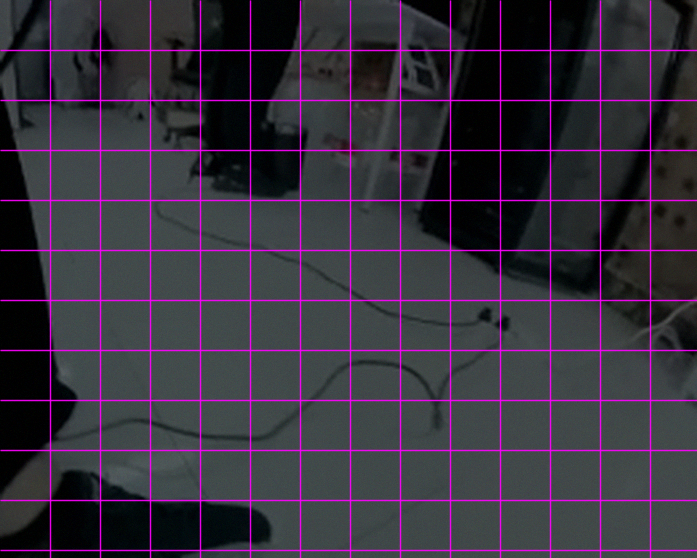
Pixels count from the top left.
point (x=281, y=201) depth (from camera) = 157.1 centimeters
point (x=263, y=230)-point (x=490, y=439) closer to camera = point (x=490, y=439)
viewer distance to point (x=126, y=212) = 114.5 centimeters
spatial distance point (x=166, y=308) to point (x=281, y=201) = 95.2 centimeters
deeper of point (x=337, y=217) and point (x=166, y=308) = point (x=337, y=217)
